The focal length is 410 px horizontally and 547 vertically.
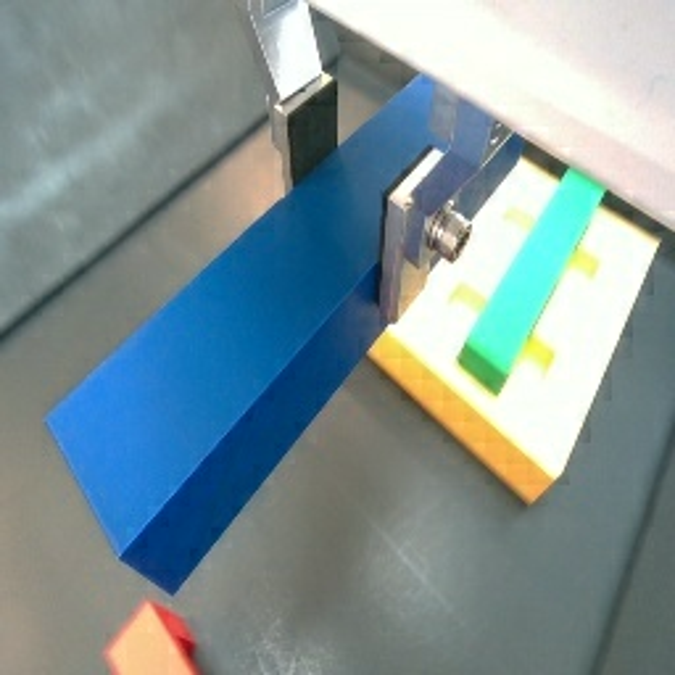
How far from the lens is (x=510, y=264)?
349 millimetres

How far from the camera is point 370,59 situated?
61.5cm

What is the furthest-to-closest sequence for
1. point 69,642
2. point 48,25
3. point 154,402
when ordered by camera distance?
point 48,25
point 69,642
point 154,402

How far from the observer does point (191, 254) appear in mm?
463

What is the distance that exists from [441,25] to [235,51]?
54.9 centimetres

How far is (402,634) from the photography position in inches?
11.98

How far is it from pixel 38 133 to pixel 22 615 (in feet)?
1.140

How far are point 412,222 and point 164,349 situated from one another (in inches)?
2.79

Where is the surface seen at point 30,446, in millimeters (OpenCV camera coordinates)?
(-270, 74, 367)

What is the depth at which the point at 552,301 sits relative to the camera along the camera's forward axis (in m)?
0.365

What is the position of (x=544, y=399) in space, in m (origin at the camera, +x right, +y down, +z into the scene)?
(0.171, 0.037, 0.325)

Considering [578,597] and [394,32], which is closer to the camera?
[394,32]

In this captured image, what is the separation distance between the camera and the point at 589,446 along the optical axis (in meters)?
0.365

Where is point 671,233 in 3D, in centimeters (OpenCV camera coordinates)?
(36.7, -8.4, 43.8)

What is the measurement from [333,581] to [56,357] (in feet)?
1.036

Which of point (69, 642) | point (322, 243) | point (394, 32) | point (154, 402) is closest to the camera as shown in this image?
point (394, 32)

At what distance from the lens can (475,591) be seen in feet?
1.038

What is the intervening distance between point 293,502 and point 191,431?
0.262 m

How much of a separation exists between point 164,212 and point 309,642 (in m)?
0.385

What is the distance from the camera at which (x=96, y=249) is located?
1.496 feet

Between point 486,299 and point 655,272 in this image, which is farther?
point 655,272

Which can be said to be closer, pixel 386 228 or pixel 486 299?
pixel 386 228

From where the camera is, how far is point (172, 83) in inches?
19.58
